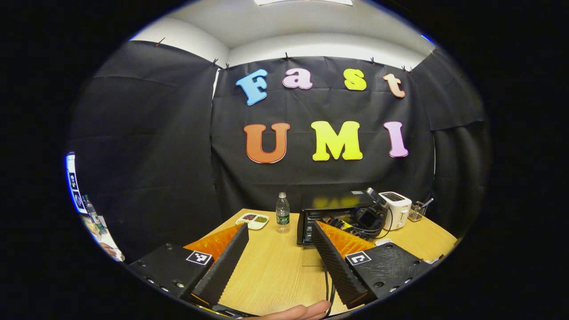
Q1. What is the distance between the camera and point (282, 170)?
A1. The camera sees point (282, 170) at a depth of 905 mm.

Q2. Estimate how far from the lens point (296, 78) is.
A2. Point (296, 78) sits 896 mm from the camera.

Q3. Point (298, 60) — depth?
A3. The range from the camera to point (298, 60) is 874 mm.

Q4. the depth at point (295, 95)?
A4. The estimated depth of point (295, 95) from the camera is 902 mm.

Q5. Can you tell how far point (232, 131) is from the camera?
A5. The estimated depth of point (232, 131) from the camera is 936 mm.

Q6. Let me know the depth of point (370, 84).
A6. The range from the camera to point (370, 84) is 796 mm.

